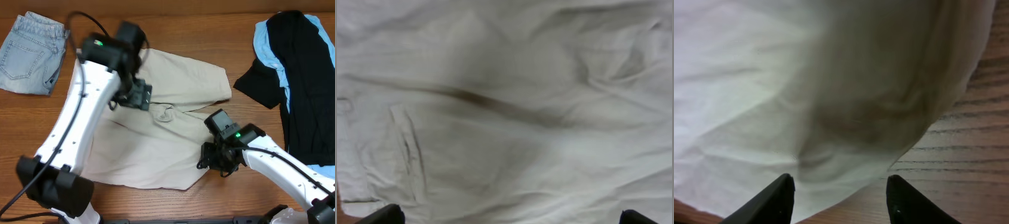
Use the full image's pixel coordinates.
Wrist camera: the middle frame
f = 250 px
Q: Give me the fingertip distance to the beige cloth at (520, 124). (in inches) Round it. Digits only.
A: 8
